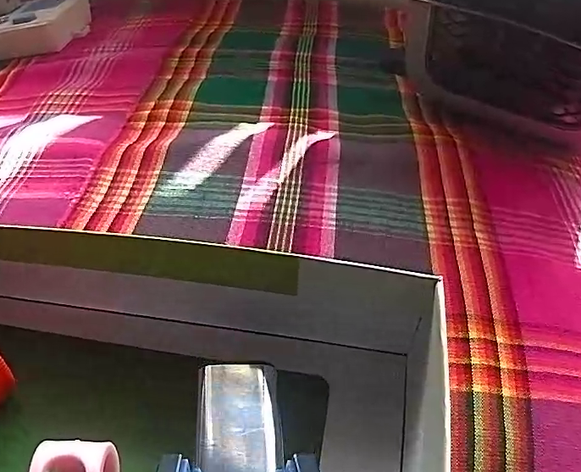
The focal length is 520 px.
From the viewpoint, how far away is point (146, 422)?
135mm

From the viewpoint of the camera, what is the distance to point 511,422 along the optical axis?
0.467 ft

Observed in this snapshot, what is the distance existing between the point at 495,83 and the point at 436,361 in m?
0.185

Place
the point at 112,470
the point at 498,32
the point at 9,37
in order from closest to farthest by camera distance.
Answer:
the point at 112,470
the point at 498,32
the point at 9,37

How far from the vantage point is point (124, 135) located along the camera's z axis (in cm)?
24.8

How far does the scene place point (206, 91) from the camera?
0.282 metres

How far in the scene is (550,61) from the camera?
230mm

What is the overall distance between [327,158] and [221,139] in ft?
0.166

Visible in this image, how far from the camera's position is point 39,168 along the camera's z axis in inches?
8.95

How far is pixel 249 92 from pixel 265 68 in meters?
0.034

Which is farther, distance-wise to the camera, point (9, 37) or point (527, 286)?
point (9, 37)

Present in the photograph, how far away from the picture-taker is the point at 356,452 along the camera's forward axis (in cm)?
13.2

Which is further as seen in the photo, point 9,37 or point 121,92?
point 9,37

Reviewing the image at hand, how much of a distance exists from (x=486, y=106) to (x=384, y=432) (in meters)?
0.191

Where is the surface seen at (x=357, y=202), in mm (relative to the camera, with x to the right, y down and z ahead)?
(28, -14, 214)

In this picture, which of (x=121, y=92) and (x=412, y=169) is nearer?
(x=412, y=169)

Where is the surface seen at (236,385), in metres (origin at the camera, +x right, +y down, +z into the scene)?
(-0.014, 0.038, 0.131)

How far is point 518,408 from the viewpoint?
0.479ft

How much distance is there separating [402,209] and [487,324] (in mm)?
62

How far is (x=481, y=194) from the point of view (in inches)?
8.81

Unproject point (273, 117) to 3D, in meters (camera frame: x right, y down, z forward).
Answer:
(-0.007, -0.061, 0.262)

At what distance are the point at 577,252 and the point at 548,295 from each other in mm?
36

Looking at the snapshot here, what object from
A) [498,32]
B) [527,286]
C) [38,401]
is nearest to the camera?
[38,401]
